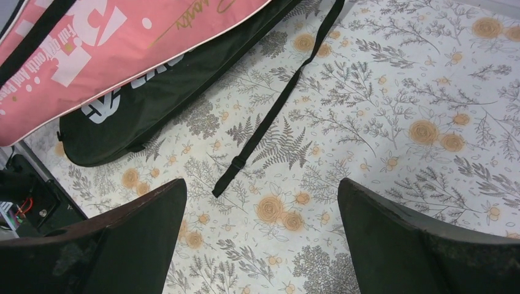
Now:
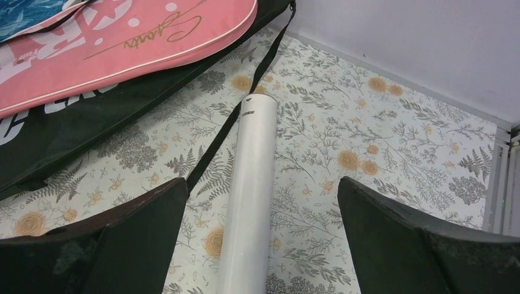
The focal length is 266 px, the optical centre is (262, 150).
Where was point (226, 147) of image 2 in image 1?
[283, 115]
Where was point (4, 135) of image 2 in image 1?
[110, 107]
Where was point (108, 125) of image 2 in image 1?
[176, 98]
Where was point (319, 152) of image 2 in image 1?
[386, 121]
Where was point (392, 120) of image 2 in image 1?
[500, 78]
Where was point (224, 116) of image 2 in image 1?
[283, 82]
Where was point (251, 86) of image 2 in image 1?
[313, 46]
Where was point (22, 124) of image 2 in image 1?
[119, 96]
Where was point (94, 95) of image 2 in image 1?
[165, 69]
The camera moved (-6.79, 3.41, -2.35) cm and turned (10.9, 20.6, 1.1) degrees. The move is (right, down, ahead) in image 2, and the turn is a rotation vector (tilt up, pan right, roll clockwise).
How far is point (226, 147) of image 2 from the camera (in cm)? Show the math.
Match in image 1: (283, 115)
Lens distortion: small
Without the rotation = (283, 115) rotated by (-10.9, -20.6, -1.1) degrees = (185, 167)
Parallax in x = 185 - 226 = -41 px
Pixels from centre = 185 - 262 = -77 px
Depth = (focal length * move right - pixels from centre * move ahead) / parallax = (266 * (-6.79) - (-77) * (-2.35)) / (-41) = (-1806.14 - 180.95) / (-41) = -1987.09 / (-41) = 48.5 cm
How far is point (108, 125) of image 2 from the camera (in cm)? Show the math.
Match in image 1: (176, 98)
Lens distortion: small
Without the rotation = (176, 98) rotated by (-10.9, -20.6, -1.1) degrees = (53, 147)
Parallax in x = 53 - 108 = -55 px
Pixels from centre = 53 - 262 = -209 px
Depth = (focal length * move right - pixels from centre * move ahead) / parallax = (266 * (-6.79) - (-209) * (-2.35)) / (-55) = (-1806.14 - 491.15) / (-55) = -2297.29 / (-55) = 41.8 cm
